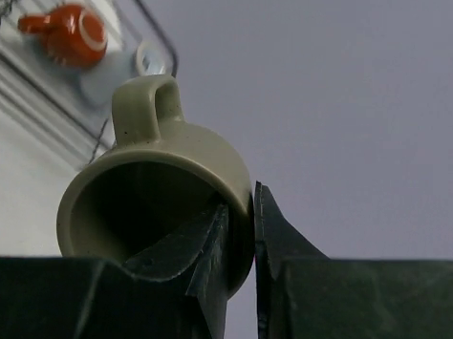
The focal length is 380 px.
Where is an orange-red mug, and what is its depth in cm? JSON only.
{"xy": [72, 33], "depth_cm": 46.2}
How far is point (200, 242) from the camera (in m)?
0.088
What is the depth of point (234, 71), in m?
0.629
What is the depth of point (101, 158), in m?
0.116
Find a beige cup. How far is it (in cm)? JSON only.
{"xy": [152, 186], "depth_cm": 15.9}
